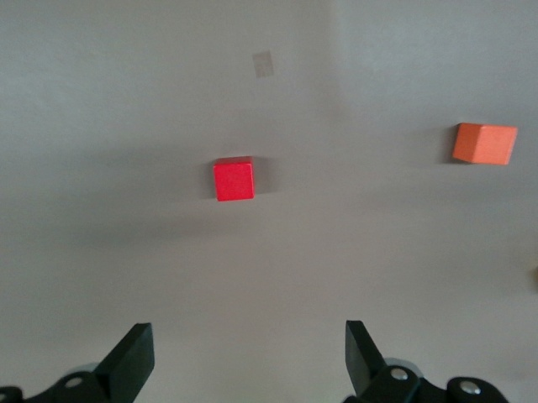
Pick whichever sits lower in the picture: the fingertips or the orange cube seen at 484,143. The fingertips.
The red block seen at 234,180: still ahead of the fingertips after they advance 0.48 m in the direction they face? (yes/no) No.
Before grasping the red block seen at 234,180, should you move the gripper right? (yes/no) No.
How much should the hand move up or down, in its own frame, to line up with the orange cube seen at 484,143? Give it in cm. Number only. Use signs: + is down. -12.0
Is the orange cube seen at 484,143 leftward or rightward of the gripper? right
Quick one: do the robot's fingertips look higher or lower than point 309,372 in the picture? Higher.
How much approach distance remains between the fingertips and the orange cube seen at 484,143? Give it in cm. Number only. 26.4
